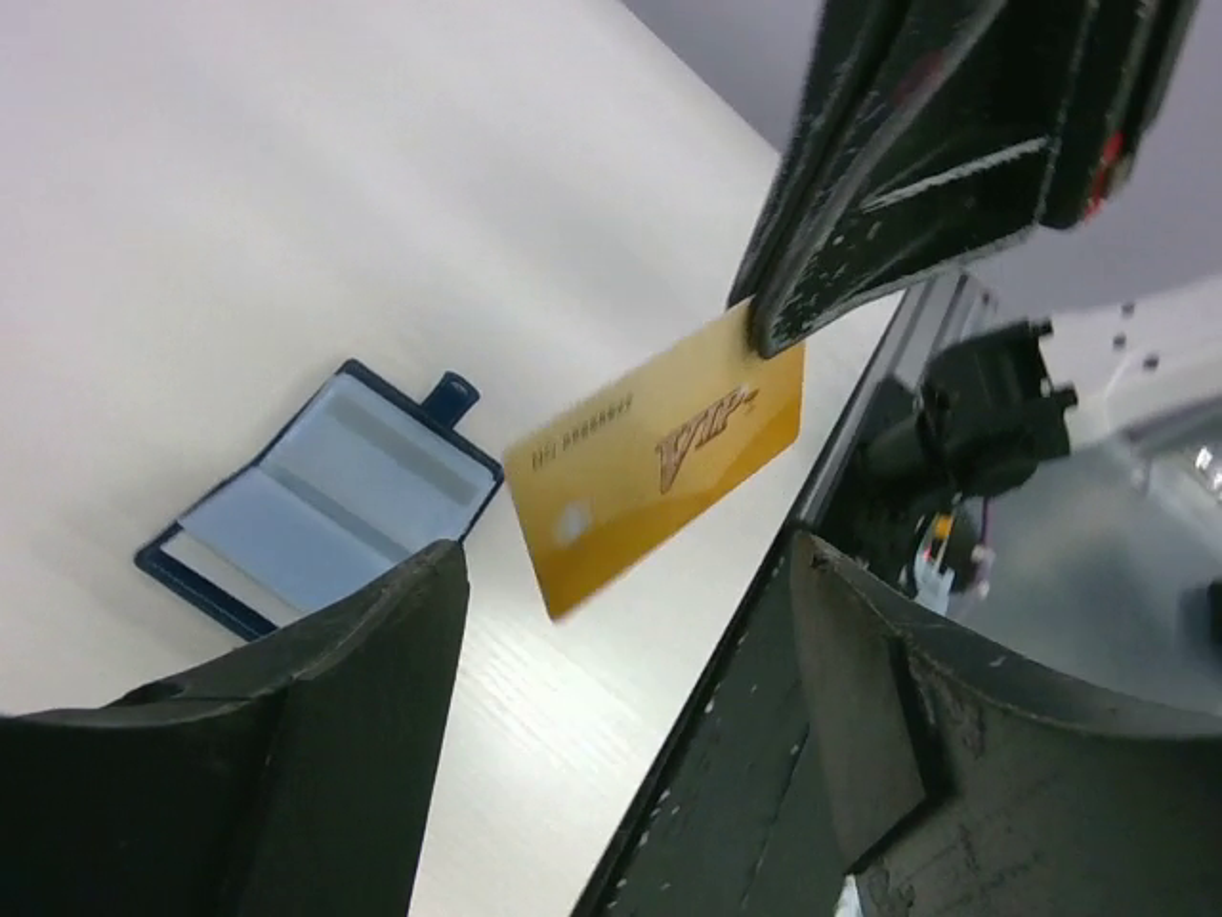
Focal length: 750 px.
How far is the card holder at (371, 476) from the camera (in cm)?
34.7
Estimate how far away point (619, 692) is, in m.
0.391
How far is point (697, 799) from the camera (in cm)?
38.4
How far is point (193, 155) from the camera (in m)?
0.405
